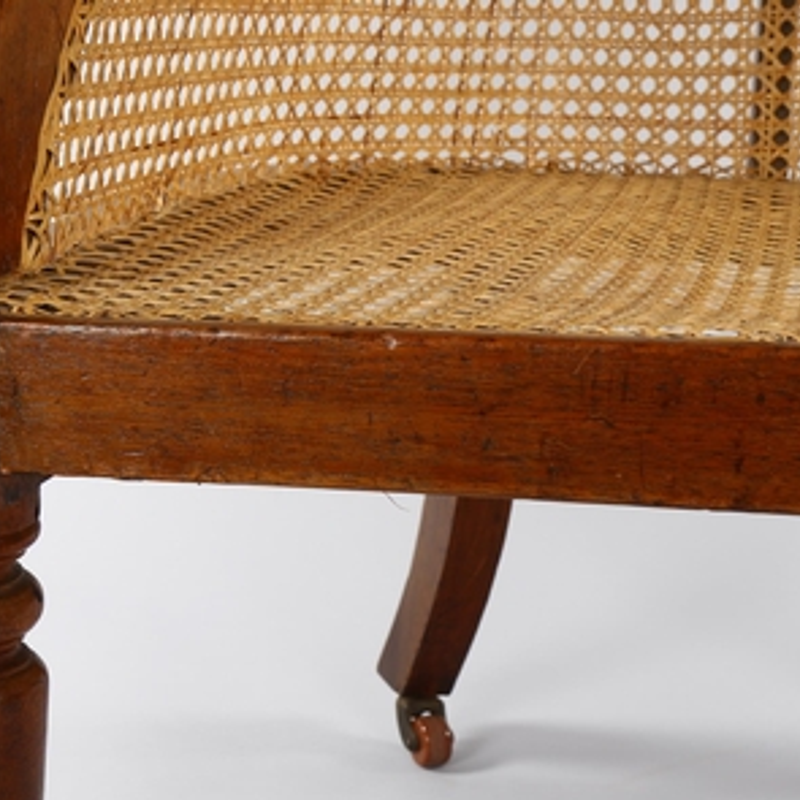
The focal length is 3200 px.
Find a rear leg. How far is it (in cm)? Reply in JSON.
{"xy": [440, 616], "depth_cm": 186.4}
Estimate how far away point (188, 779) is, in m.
1.851
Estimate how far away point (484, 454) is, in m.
1.187
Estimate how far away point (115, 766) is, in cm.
186.9
